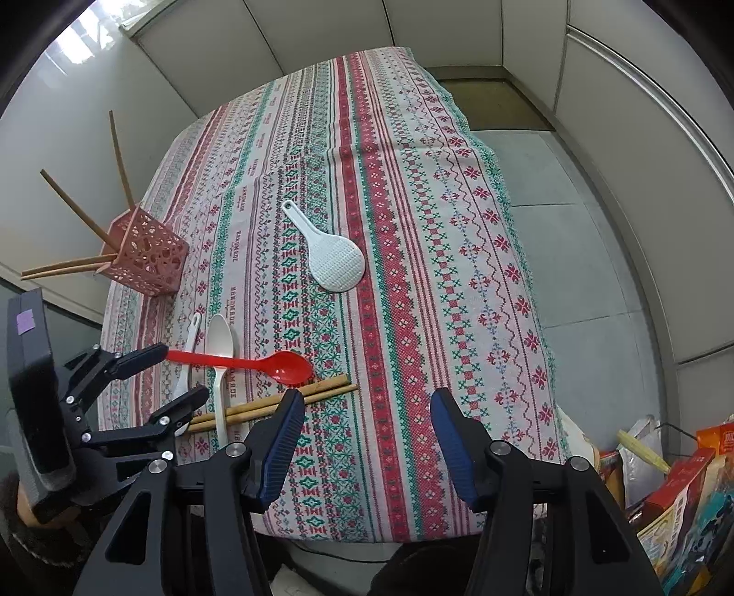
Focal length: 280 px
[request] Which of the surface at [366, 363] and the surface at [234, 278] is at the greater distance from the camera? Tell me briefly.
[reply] My answer is the surface at [234, 278].
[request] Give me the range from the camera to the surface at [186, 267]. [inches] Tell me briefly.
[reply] Close to 12 inches.
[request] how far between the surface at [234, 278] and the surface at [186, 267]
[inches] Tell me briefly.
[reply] Just about 4 inches.
